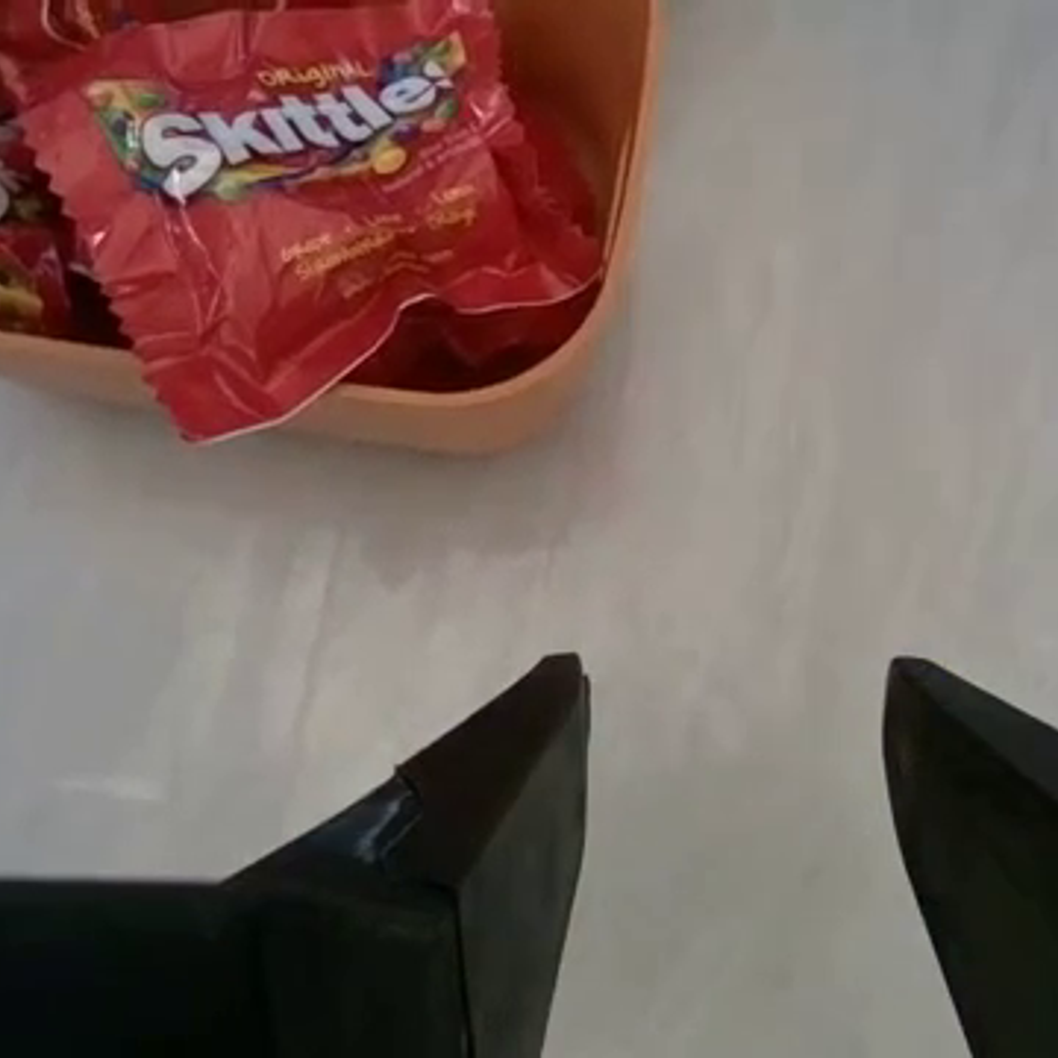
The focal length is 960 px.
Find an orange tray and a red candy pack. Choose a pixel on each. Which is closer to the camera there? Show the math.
Orange tray: at (601, 69), depth ≈ 19.3 cm
Red candy pack: at (274, 148), depth ≈ 15.3 cm
Depths: 15.3 < 19.3
Closer: red candy pack
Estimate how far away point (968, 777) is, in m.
0.08
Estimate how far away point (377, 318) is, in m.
0.15
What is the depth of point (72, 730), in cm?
19.9
